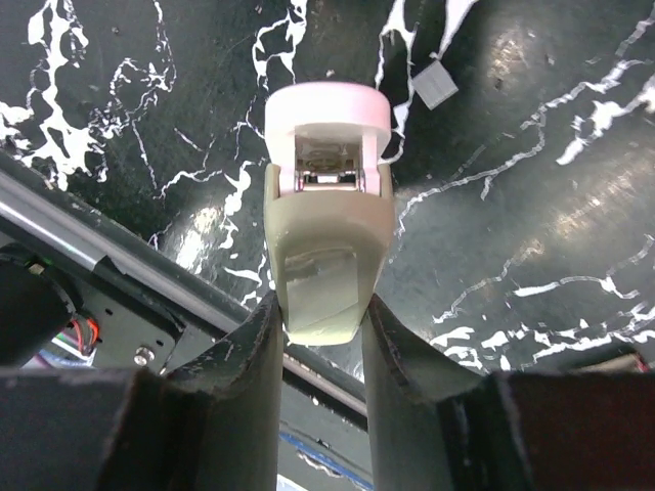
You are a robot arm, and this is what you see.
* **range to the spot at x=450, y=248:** 0.191 m.
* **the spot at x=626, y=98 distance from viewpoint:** 0.140 m.
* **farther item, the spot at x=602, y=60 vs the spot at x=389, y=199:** The spot at x=602, y=60.
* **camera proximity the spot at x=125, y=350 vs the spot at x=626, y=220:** The spot at x=626, y=220.
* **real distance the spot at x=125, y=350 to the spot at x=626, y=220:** 0.322 m.
